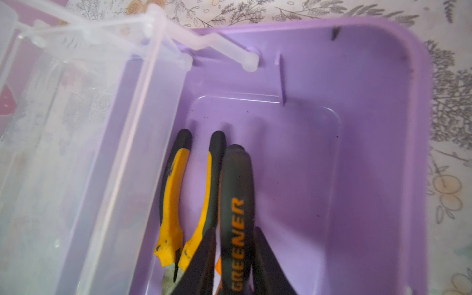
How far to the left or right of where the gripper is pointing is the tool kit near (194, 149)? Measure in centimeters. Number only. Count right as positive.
-3.6

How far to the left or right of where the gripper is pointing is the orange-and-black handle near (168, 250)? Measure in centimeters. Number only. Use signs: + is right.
-5.0

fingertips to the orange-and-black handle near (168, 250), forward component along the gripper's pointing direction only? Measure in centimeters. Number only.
1.9

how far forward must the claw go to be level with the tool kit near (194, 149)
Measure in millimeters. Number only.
82

